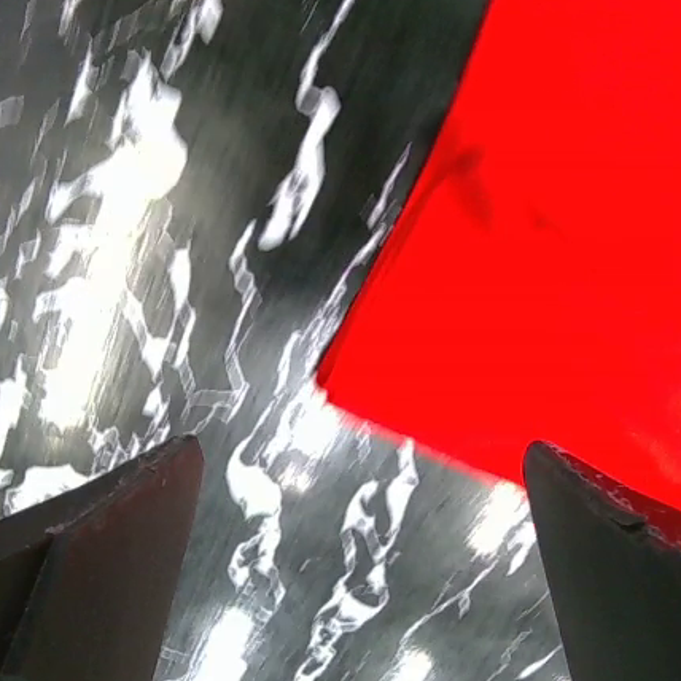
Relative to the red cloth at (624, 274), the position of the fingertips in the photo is lower.
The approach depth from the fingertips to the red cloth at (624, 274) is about 108mm.
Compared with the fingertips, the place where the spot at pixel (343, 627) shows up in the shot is lower.
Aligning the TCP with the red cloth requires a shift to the right.
